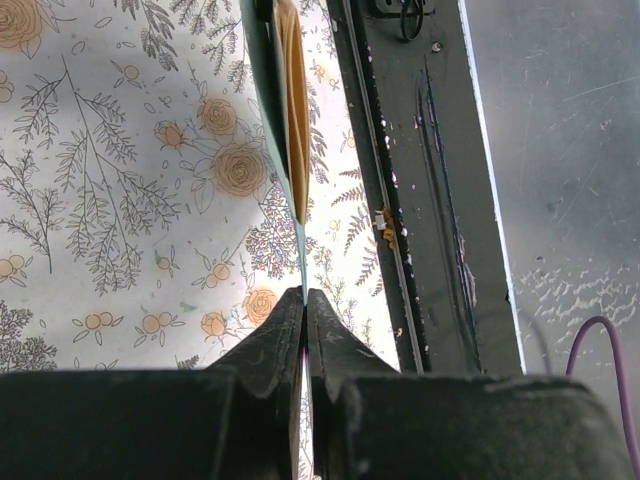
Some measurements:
The additional distance from the camera to the spot at 427,248, beyond the spot at 20,461, is 38.3 centimeters.
The spot at 471,190 appears at a camera distance of 43.5 centimeters.
Ranking the spot at 224,153 and the spot at 368,122 by depth, the farther comes out as the spot at 368,122.
Along the camera's viewing axis, the spot at 419,333 is 41.0 centimeters out.
The camera sees the spot at 463,199 at a depth of 43.0 centimeters.
